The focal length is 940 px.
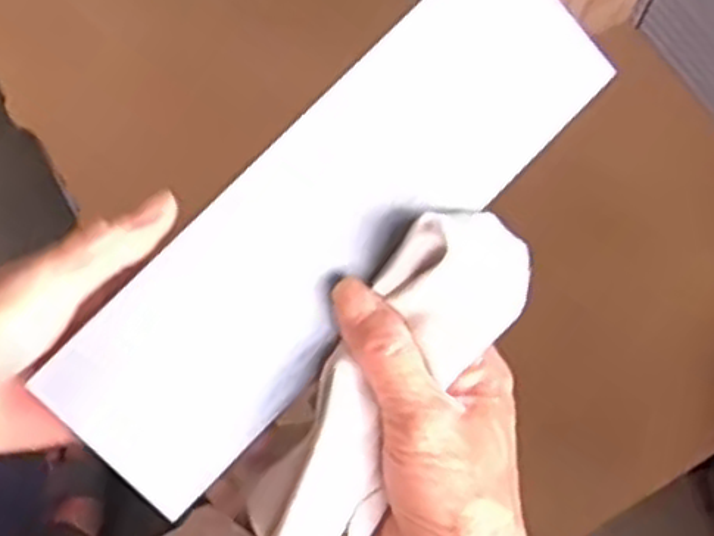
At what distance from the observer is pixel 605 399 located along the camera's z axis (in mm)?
782

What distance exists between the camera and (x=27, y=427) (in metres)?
0.39

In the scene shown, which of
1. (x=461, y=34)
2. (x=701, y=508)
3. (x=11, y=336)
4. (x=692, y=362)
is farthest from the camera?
(x=701, y=508)

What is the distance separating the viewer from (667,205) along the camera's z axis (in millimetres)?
771

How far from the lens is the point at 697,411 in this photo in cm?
76.0

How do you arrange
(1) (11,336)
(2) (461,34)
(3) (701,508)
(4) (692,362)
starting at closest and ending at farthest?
(1) (11,336) → (2) (461,34) → (4) (692,362) → (3) (701,508)

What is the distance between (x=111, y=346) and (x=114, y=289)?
0.02m

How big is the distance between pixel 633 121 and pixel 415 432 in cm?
49.4

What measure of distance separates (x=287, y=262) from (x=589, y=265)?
46.3 centimetres

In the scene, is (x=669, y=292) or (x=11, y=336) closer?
(x=11, y=336)

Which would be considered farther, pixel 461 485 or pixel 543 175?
pixel 543 175

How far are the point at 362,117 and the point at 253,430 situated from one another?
13.7 cm

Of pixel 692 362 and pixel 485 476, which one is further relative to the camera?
pixel 692 362

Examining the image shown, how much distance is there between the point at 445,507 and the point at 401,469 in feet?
0.07

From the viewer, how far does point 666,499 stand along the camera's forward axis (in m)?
0.89

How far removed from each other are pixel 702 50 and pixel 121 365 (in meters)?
0.71

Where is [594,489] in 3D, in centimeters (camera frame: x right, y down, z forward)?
(19.3, 18.1, 77.3)

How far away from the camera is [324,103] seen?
1.254 feet

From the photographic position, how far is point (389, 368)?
1.210ft

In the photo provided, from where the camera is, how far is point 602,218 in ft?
2.59

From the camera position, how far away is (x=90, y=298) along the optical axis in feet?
1.20

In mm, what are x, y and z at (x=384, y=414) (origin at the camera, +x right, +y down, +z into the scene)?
(11, 59, 377)

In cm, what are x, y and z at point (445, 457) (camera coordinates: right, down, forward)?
(3.4, 7.3, 36.2)
